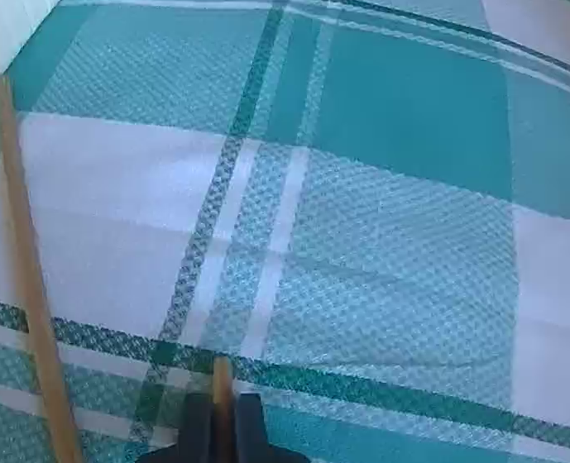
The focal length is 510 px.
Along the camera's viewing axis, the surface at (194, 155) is 16.8 cm out.
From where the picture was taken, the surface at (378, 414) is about 13.0 cm away.
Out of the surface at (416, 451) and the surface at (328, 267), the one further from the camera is the surface at (328, 267).
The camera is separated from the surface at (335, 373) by 13.5 cm.
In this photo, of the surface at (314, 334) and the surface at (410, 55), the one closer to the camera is the surface at (314, 334).
